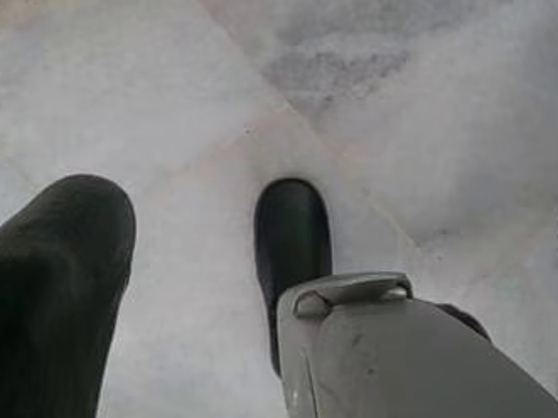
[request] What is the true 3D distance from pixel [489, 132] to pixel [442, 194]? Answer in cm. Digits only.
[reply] 7.3
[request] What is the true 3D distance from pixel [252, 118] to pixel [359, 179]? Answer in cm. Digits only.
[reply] 11.5
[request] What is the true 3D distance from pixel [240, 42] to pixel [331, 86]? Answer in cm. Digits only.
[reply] 9.2
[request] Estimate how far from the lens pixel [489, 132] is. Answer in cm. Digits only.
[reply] 62.7
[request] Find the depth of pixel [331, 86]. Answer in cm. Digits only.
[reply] 61.9
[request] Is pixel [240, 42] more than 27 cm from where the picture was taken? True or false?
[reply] true
